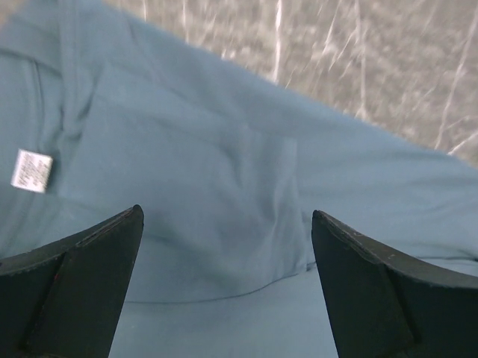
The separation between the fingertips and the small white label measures 15 cm.
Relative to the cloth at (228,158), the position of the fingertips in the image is lower.
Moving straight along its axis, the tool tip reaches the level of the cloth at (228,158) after 10 cm.
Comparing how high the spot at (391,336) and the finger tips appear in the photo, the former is lower.
